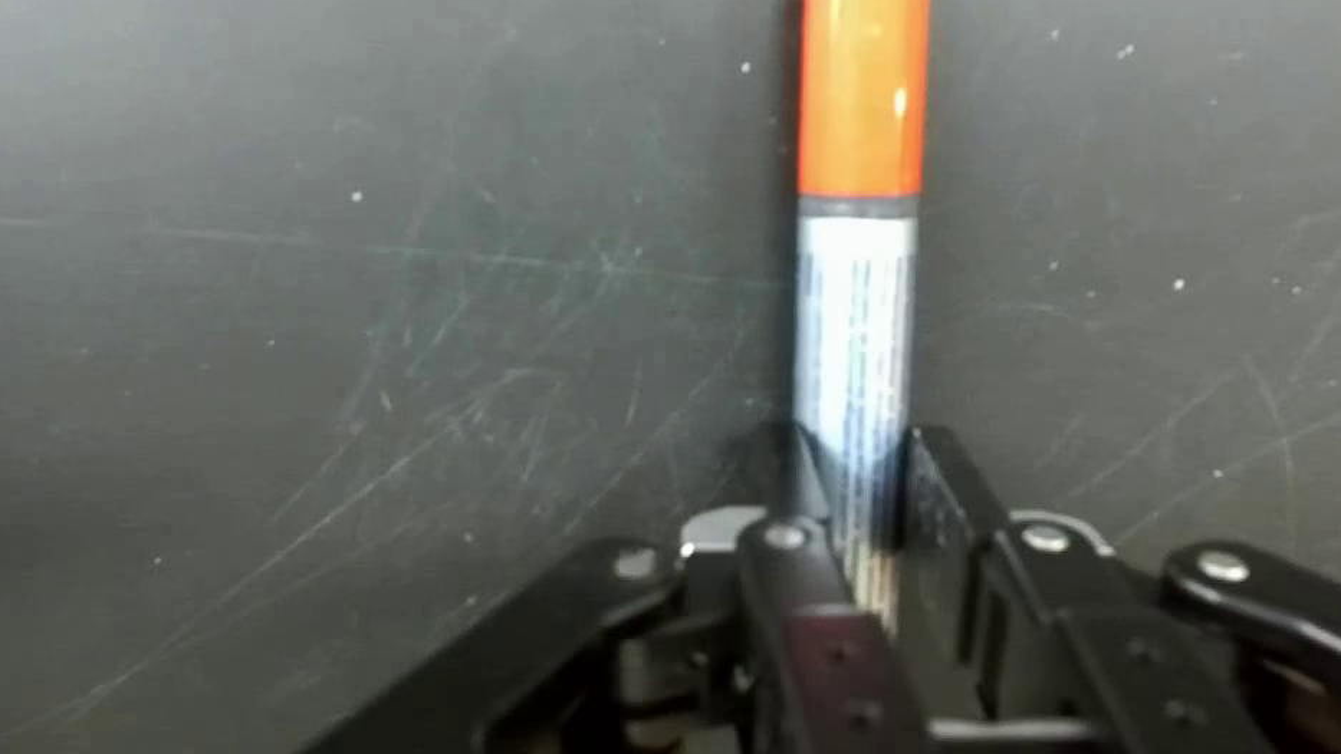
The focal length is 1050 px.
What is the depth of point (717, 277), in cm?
17.6
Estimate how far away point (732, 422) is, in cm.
18.2
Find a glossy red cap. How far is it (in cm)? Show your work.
Location: (865, 73)
Endpoints: (802, 60), (927, 65)
Span in the image = √((927 − 802)² + (65 − 60)²) = 125 px
Actual span ≈ 1.8 cm
Depth = focal length × actual span / span in the image = 1050 × 1.8 / 125 = 15.1 cm
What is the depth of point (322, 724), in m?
0.193
